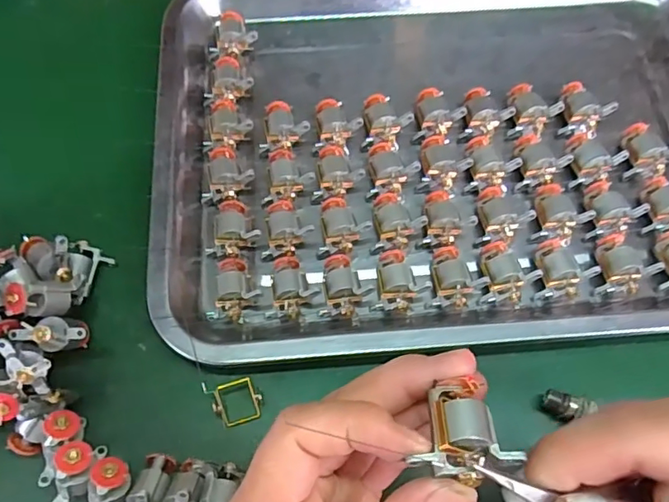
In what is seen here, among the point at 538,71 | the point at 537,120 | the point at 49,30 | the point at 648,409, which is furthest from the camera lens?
the point at 49,30

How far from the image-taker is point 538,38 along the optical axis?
376mm

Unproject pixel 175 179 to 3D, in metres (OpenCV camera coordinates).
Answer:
(-0.088, -0.038, 0.320)

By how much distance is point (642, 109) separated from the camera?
34.7cm

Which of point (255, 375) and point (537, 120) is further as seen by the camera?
point (537, 120)

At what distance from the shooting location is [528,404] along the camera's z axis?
0.870 ft

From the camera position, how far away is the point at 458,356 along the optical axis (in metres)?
0.164

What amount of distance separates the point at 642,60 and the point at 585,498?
0.323 m

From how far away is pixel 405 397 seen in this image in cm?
16.7

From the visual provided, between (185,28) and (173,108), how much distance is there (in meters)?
0.068

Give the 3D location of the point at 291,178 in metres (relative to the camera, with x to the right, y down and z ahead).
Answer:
(-0.022, -0.038, 0.313)

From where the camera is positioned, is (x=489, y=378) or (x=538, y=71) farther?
(x=538, y=71)

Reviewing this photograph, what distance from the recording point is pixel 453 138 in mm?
342

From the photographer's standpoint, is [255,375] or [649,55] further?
[649,55]

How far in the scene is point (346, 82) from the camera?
1.196 ft

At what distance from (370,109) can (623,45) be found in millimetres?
181

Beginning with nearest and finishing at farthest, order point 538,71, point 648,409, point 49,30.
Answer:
point 648,409 < point 538,71 < point 49,30

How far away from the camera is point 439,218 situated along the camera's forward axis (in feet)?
0.985

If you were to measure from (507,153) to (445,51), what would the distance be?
0.280 feet

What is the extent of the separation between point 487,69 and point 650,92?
0.103m

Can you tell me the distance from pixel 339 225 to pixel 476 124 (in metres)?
0.106

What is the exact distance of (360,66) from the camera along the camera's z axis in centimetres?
37.2

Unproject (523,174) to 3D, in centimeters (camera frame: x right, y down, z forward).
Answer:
(11.0, -4.2, 31.8)
